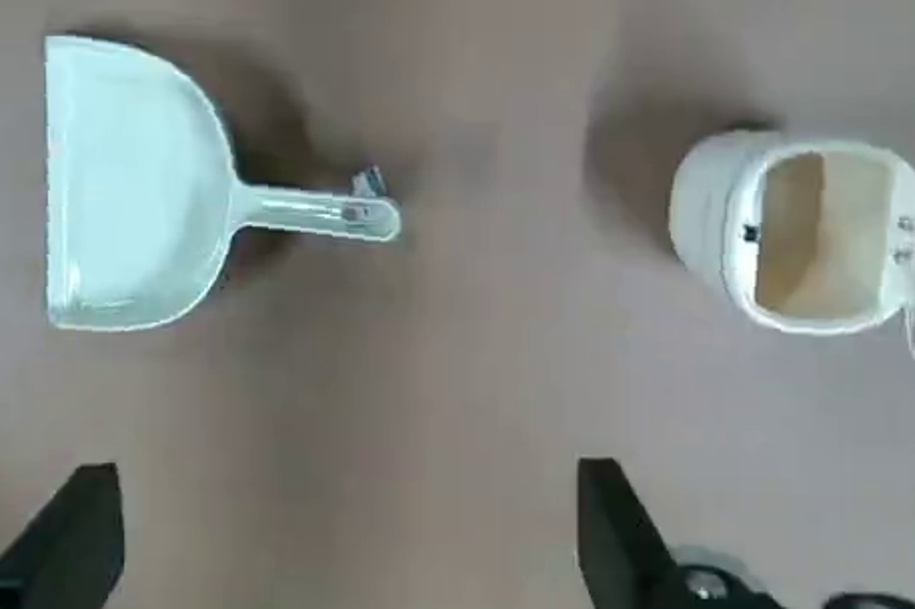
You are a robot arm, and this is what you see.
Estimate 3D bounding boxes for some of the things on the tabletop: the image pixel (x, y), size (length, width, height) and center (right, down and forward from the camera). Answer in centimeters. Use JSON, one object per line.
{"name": "white dustpan", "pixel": [147, 197], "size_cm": [28.0, 23.0, 5.5], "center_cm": [-18.8, -8.1, 58.4]}

